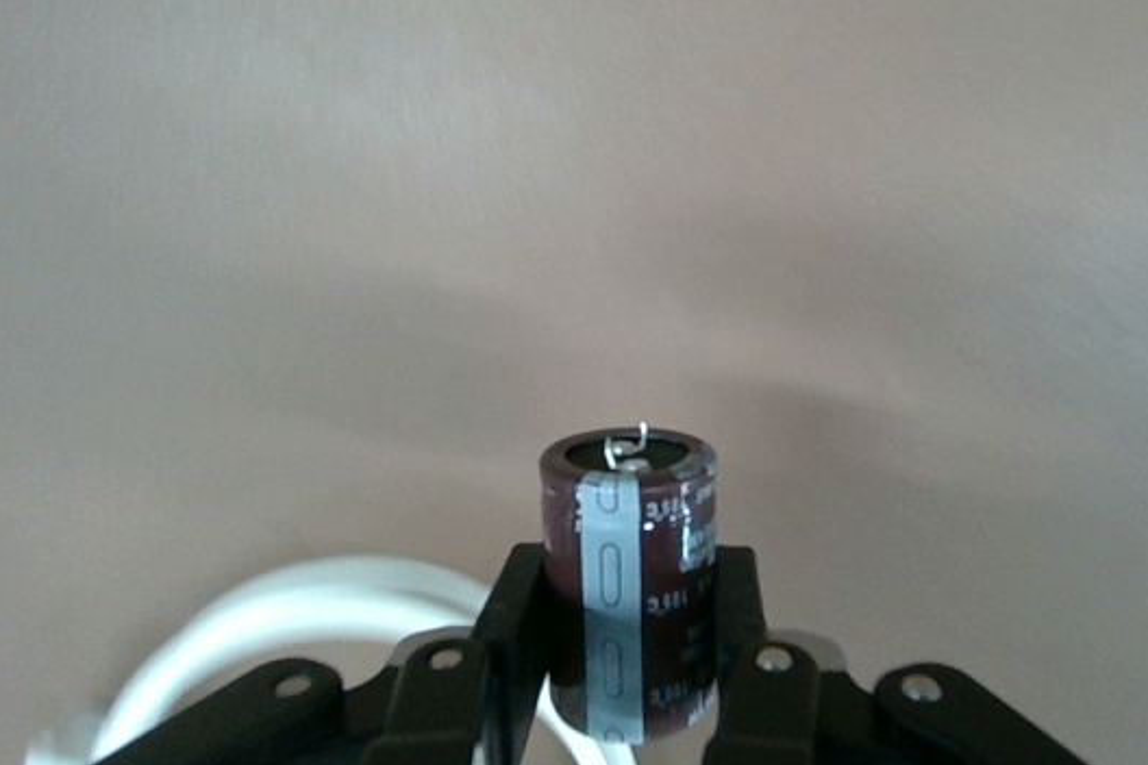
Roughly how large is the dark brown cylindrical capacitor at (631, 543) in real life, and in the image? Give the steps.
Actual span ≈ 5.1 cm
Opposite edges: (626, 430), (642, 740)
Apparent span = √((642 - 626)² + (740 - 430)²) = 310 px
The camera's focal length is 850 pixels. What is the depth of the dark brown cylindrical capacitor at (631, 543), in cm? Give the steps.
Depth = focal length × actual span / apparent span = 850 × 5.1 / 310 = 14.0 cm
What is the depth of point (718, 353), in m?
0.24
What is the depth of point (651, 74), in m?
0.23
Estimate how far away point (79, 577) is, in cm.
25.9
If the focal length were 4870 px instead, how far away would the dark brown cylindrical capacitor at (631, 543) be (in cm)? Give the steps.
Depth = focal length × actual span / apparent span = 4870 × 5.1 / 310 = 80.1 cm
